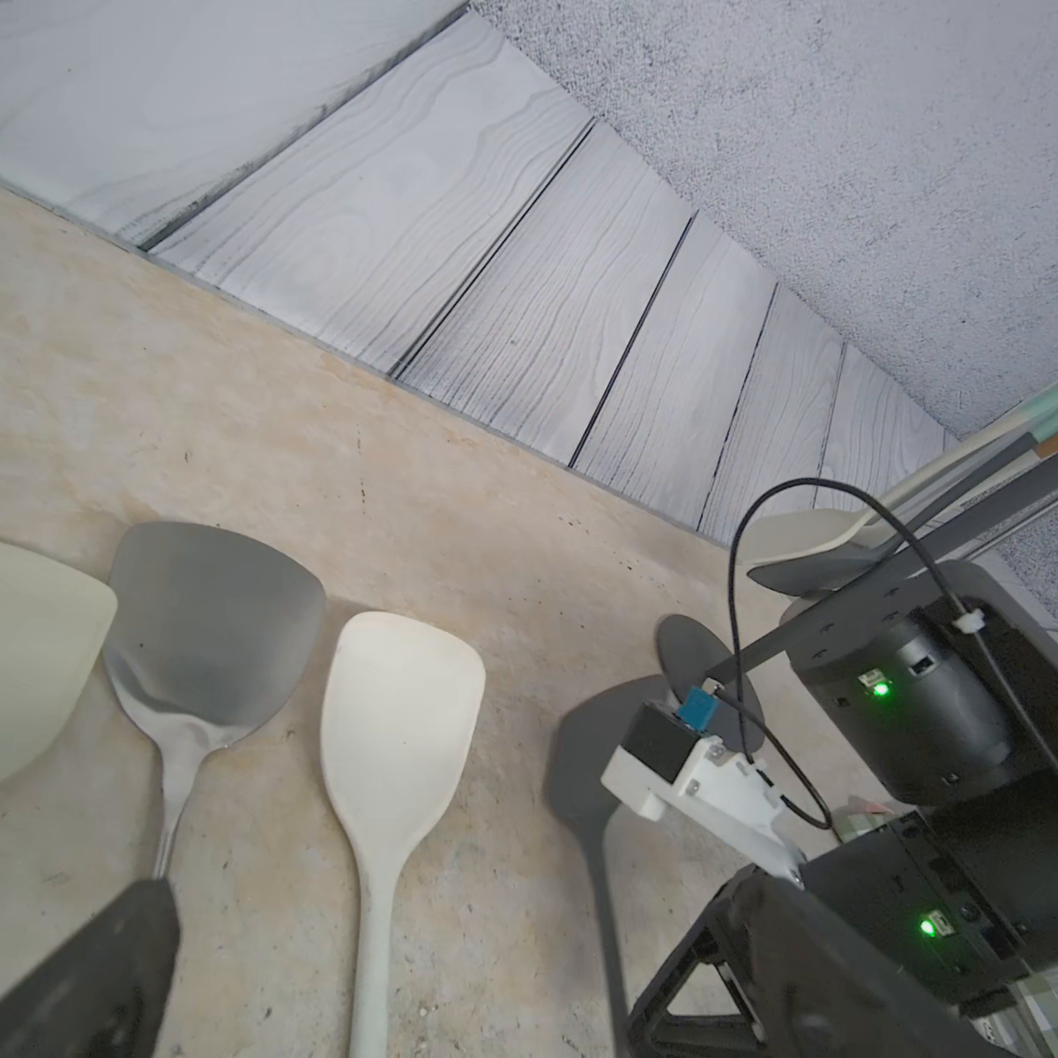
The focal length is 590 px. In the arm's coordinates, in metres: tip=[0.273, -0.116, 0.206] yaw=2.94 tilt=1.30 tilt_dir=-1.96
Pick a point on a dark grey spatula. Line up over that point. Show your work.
Dark grey spatula: at (592, 729)
Going straight down, the gripper lands at: (149, 1052)
Error right in the picture ≈ 0.248 m
Error up in the picture ≈ 0.190 m
Picture right, in the arm's axes = (cos(yaw), sin(yaw)) = (cos(2.94), sin(2.94)) = (-0.980, 0.200)
Picture up, in the arm's axes = (-sin(yaw), cos(yaw)) = (-0.200, -0.980)
Move = error right × picture right + error up × picture up = 0.248 × (-0.980, 0.200) + 0.190 × (-0.200, -0.980) = (-0.281, -0.137) m
Target = tip + move = (0.273, -0.116) + (-0.281, -0.137) = (-0.008, -0.253) m
Length of the move = √((-0.281)² + (-0.137)²) = 0.313 m
Lined up already (within 0.02 m)? 0.313 ≥ 0.02, so no
